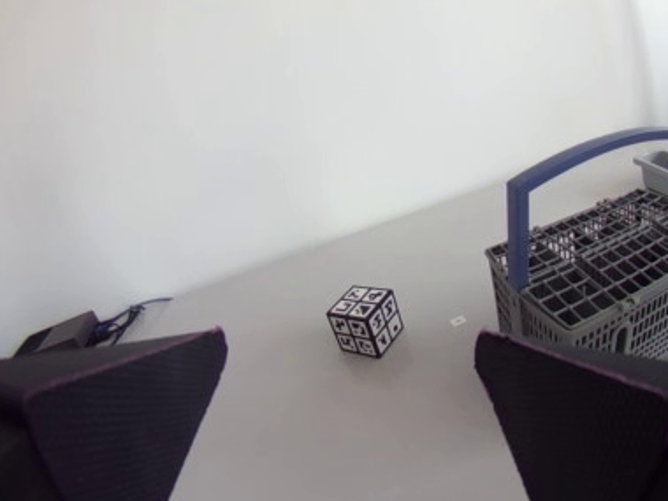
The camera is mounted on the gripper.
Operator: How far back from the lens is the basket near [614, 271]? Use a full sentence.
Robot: The basket near [614, 271] has a depth from the camera of 26.5 cm.
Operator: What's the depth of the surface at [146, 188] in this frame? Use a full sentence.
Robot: The camera is separated from the surface at [146, 188] by 74.1 cm.
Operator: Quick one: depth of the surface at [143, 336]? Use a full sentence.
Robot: Looking through the camera, the surface at [143, 336] is about 70.5 cm away.
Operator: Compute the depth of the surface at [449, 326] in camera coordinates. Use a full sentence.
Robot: The surface at [449, 326] lies at roughly 46.6 cm from the camera.
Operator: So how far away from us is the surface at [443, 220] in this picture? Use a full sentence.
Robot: By my estimate, the surface at [443, 220] is 73.9 cm from the camera.
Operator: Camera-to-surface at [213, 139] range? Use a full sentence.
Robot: The photo places the surface at [213, 139] at a depth of 72.4 cm.
